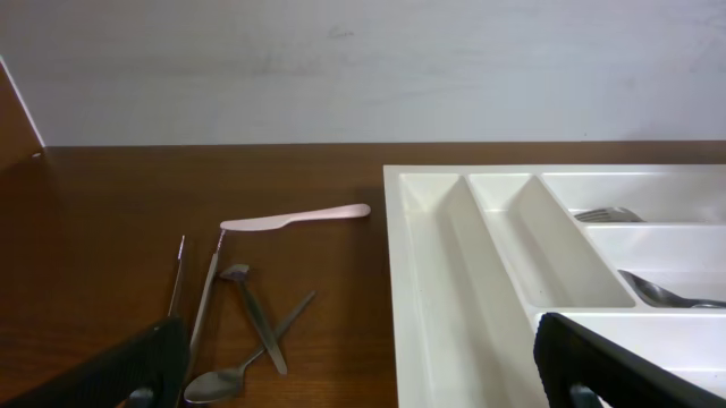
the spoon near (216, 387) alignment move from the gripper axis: Left by 10.5 centimeters, down by 15.7 centimeters.
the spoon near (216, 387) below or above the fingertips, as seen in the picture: Below.
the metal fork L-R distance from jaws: Right by 27.4 centimeters.
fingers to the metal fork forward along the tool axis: 31.1 centimeters.
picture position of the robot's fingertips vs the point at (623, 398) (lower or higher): Higher.
